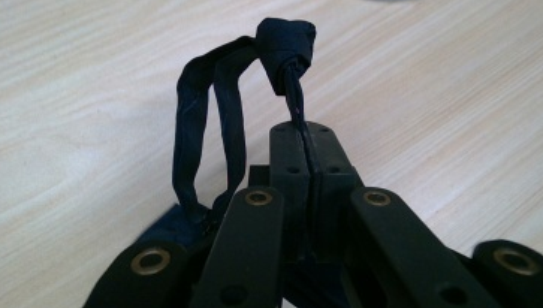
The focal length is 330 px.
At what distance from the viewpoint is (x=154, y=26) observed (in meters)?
0.190

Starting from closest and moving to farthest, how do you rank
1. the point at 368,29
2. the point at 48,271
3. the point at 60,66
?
the point at 48,271, the point at 60,66, the point at 368,29

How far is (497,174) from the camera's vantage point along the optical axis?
0.195 m

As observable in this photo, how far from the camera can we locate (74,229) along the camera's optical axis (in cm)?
16.2

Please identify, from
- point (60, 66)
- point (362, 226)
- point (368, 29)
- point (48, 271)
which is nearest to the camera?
point (362, 226)

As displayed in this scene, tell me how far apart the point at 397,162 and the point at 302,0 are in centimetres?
11.7

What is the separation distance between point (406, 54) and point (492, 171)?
0.090 metres

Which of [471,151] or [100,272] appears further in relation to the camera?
[471,151]

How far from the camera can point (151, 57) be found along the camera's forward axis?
18.5 cm

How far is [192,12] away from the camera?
7.65 inches

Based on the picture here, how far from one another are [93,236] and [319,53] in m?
0.161

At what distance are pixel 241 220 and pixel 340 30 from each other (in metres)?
0.170

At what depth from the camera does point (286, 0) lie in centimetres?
20.4

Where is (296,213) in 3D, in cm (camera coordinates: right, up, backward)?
(0.7, -1.6, -8.7)

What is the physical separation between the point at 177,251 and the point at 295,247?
0.034 metres

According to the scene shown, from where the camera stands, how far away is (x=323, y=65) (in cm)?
19.7

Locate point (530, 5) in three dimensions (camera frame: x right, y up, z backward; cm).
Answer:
(18.6, 10.7, -22.7)

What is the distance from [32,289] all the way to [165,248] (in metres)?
0.135

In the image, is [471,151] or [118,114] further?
[471,151]

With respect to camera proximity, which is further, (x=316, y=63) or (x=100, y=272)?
(x=316, y=63)

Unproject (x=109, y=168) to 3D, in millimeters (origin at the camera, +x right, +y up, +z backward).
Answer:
(-84, -7, -170)

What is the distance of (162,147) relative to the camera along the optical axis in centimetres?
17.5

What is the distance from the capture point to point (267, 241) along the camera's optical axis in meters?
0.063
